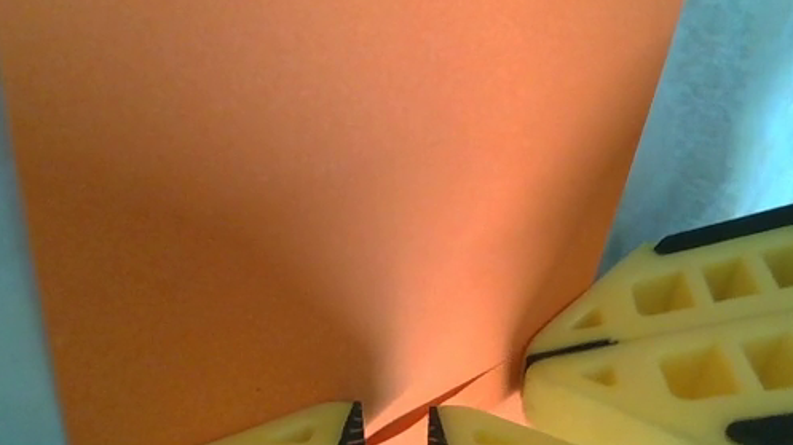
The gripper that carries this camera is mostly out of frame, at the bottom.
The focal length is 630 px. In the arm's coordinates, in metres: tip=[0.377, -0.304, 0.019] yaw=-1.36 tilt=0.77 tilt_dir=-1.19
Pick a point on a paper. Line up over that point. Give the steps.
Paper: pixel (337, 104)
Where the gripper would land: (373, 419)
Gap right in the picture ≈ -0.007 m
Gap up in the picture ≈ 0.050 m
Picture right, in the arm's axes = (cos(yaw), sin(yaw)) = (cos(-1.36), sin(-1.36)) = (0.209, -0.978)
Picture up, in the arm's axes = (-sin(yaw), cos(yaw)) = (0.978, 0.209)
Move = gap right × picture right + gap up × picture up = -0.007 × (0.209, -0.978) + 0.050 × (0.978, 0.209) = (0.047, 0.017) m
Goal = tip + move = (0.377, -0.304) + (0.047, 0.017) = (0.424, -0.287) m
Length of the move = √(0.047² + 0.017²) = 0.050 m
Lined up to begin with (within 0.02 m)? 0.050 ≥ 0.02, so no
